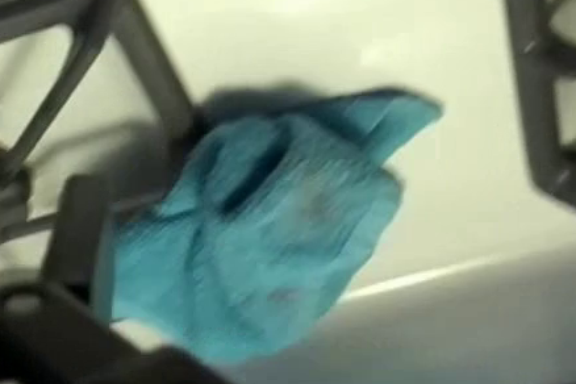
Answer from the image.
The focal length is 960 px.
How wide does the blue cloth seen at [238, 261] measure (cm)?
9.1 cm

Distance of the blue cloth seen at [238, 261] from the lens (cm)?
42.1 cm

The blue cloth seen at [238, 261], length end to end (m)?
0.162 m

